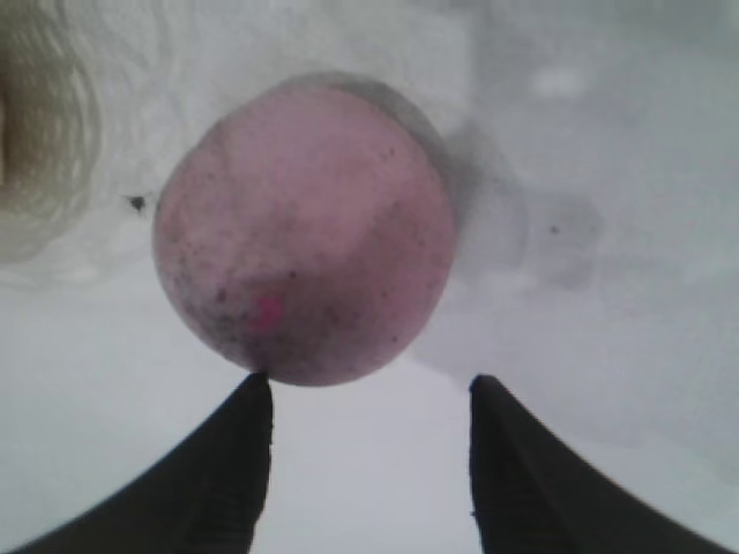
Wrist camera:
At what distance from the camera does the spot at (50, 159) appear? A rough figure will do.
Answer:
16 cm
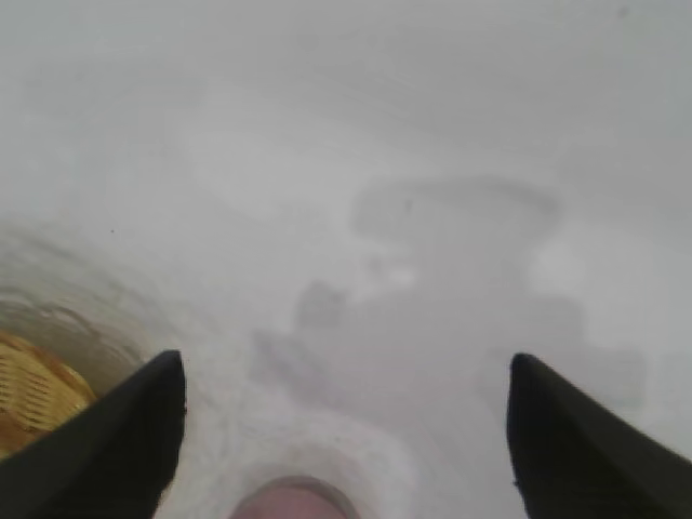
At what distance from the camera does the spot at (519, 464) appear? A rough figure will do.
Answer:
11 cm
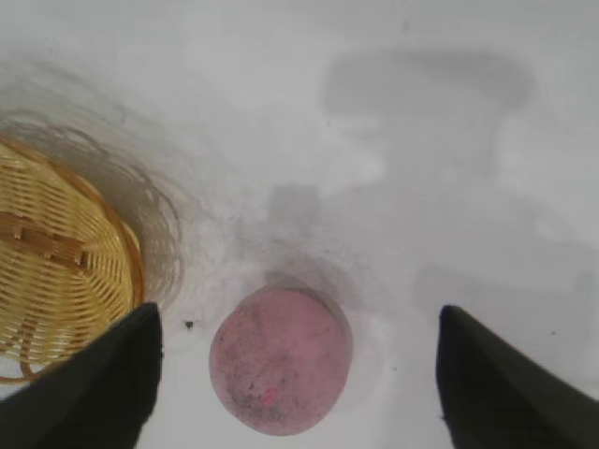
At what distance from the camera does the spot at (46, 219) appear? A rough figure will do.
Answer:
24 cm
